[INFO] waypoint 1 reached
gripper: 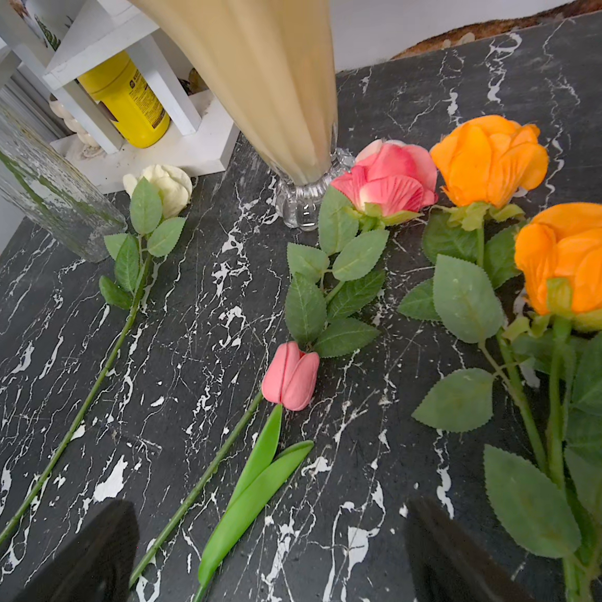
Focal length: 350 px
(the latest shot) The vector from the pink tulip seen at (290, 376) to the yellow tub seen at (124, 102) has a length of 42.7 centimetres.
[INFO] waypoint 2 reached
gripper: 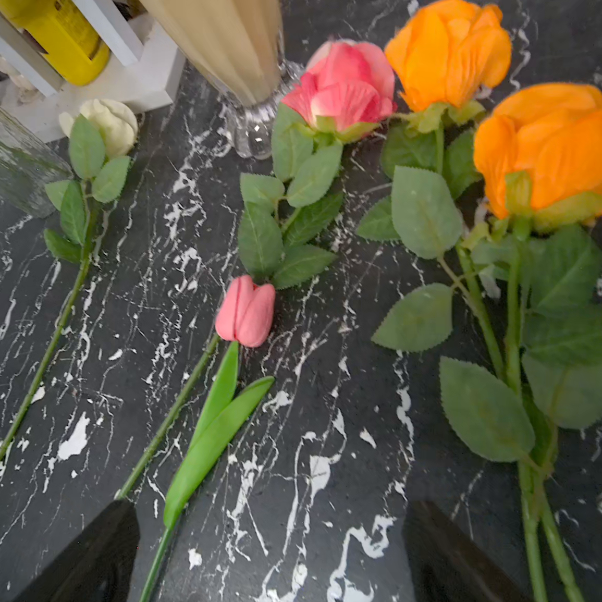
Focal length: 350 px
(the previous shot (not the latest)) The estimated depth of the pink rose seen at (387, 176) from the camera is 27.1 centimetres.
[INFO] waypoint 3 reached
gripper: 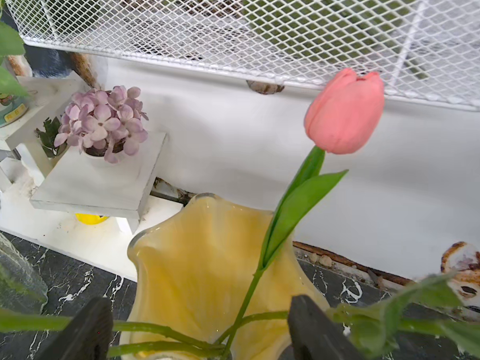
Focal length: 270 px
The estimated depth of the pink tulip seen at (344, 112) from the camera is 13.3 centimetres.
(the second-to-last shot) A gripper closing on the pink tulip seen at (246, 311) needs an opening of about 3.5 centimetres.
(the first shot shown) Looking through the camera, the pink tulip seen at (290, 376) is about 24.7 centimetres away.
